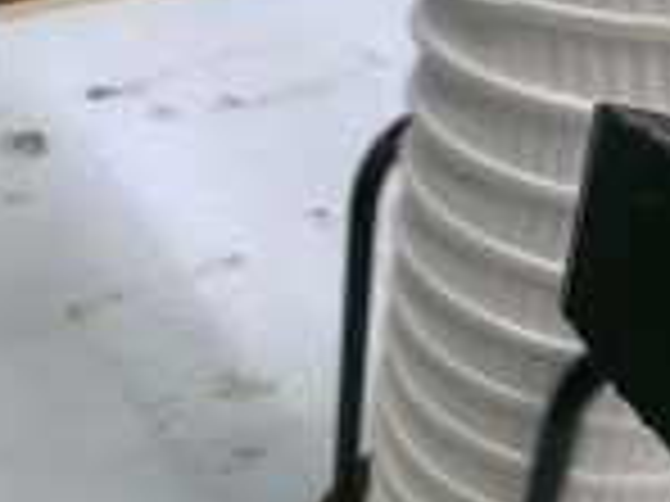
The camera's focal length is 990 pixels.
camera to the spot at (79,201) distance pls
Give it in cm. Number only.
=> 43.1
camera to the spot at (405,232) distance pls
Give it in cm. Number only.
=> 20.2
camera to the spot at (237,47) distance pls
Give it in cm. Number only.
=> 58.7
camera to the spot at (301,386) distance pls
Give it in cm. Number only.
=> 33.7
camera to the spot at (355,146) distance pls
Give it in cm. Number only.
=> 48.6
